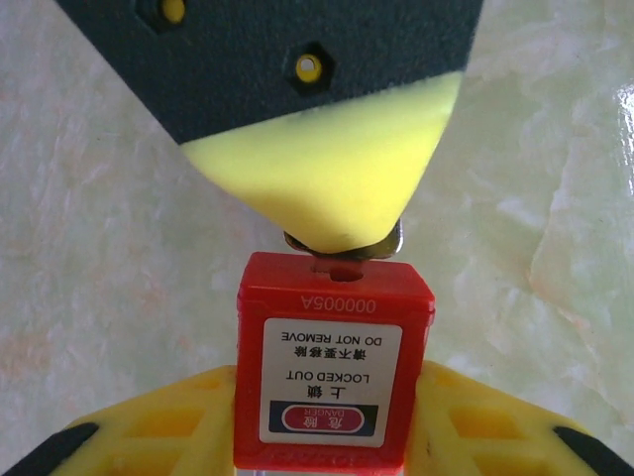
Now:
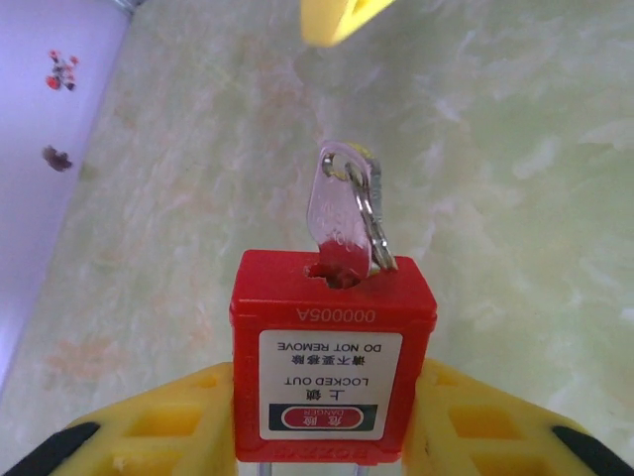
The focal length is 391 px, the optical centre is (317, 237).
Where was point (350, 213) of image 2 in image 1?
moved
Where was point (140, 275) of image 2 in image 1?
[69, 253]
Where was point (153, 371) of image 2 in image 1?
[108, 341]
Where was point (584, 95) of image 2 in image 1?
hidden
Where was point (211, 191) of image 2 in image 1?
[131, 158]
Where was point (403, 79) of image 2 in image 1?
hidden
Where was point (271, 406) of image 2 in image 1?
moved
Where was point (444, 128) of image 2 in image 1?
hidden
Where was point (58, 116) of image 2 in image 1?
out of view
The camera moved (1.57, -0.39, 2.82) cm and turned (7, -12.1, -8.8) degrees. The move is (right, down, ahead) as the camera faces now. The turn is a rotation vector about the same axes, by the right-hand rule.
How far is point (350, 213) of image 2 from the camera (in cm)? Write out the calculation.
In image 1: it moved, so can't triangulate
Depth by eye ≈ 7.3 cm
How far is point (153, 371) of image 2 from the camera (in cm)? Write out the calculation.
In image 1: (108, 341)
Lens distortion: small
With the camera's turn undone = (108, 341) rotated by (-7, 12.1, 8.8) degrees = (184, 356)
Parallax in x = 184 − 153 = 31 px
Pixels from centre = 184 − 317 = -133 px
Depth = (focal length × move right − pixels from centre × move ahead) ÷ parallax = (391 × 1.57 − (-133) × 2.82) ÷ 31 = (613.87 − (-375.06)) ÷ 31 = 988.93 ÷ 31 = 31.9 cm
